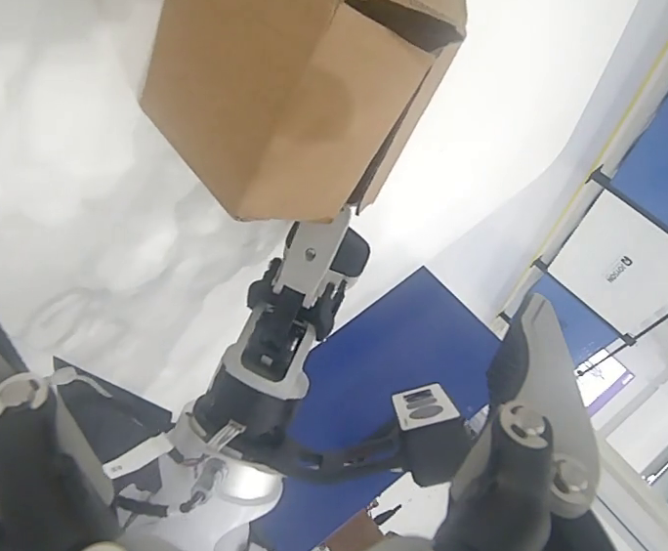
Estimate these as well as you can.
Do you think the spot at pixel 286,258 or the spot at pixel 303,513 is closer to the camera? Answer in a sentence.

The nearer one is the spot at pixel 286,258.

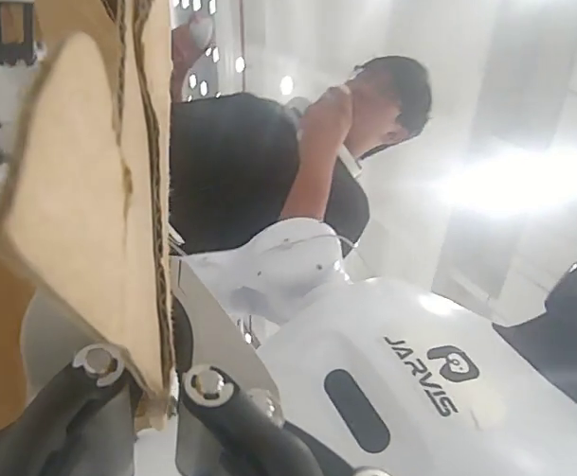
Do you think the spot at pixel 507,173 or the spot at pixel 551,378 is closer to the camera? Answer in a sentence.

The nearer one is the spot at pixel 551,378.

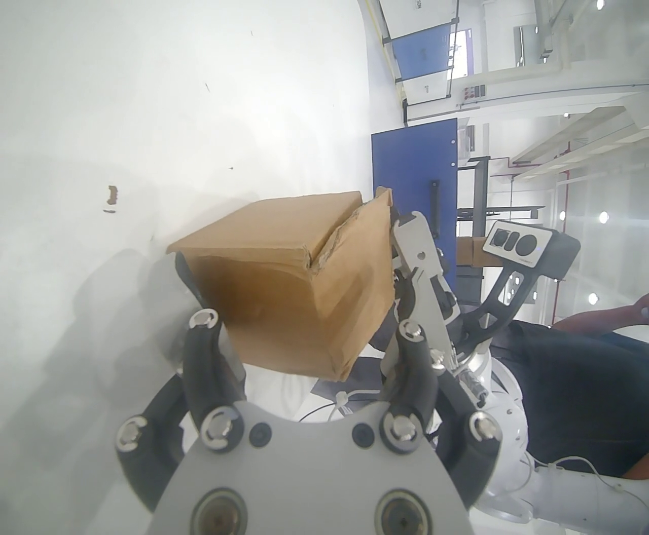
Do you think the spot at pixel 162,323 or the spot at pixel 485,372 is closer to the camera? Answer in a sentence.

The nearer one is the spot at pixel 162,323.

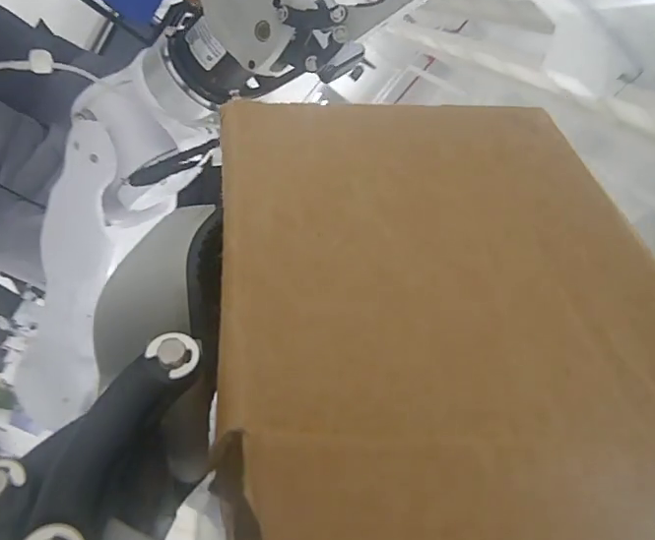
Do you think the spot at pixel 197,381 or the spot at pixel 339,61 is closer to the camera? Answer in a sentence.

The nearer one is the spot at pixel 197,381.

